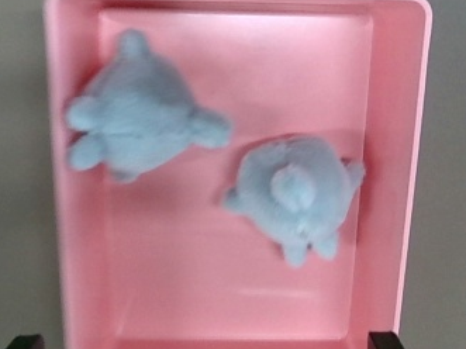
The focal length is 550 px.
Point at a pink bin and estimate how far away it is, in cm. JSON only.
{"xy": [190, 276], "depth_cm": 48.8}
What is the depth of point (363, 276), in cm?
46.2
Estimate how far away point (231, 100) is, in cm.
44.9
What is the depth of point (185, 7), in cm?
42.9
